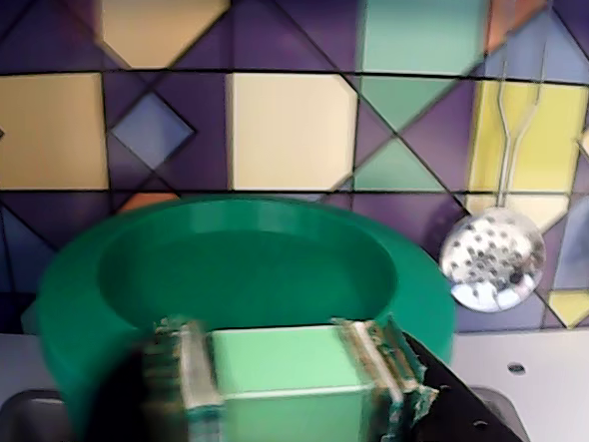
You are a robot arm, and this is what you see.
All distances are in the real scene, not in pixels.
The distance separating point (515, 290) and point (571, 130) is roughly 7.9 centimetres.
Seen from the camera, point (544, 97) lies at a depth of 28.5 centimetres.
In this photo, of point (54, 81) and point (69, 333), the one closer to the camera is point (69, 333).
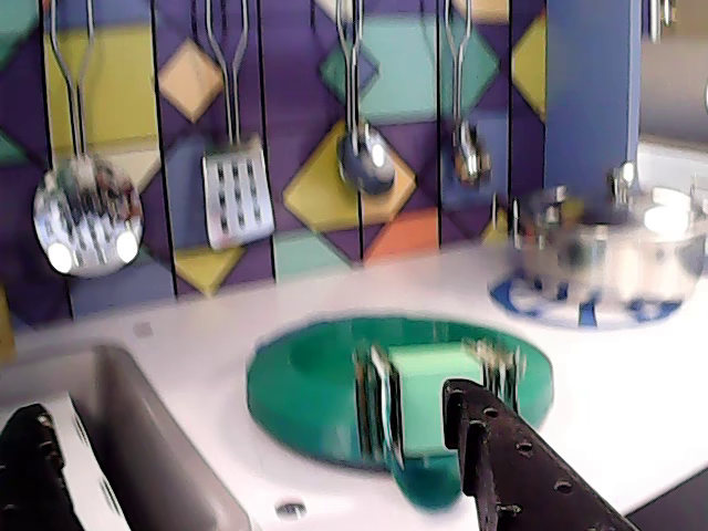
The distance separating point (628, 110) and point (337, 222) is roughly 17.6 centimetres.
Seen from the camera, point (628, 110) lies at a depth of 40.1 centimetres.
In this photo, of point (617, 489) and point (242, 51), the one closer to the camera is point (617, 489).
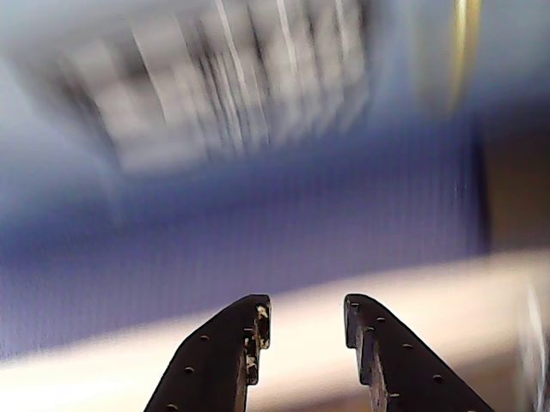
The distance separating point (370, 239) and point (285, 362) is roughly 10.5 centimetres.
Seen from the camera, point (371, 212) lies at a depth of 40.5 centimetres.
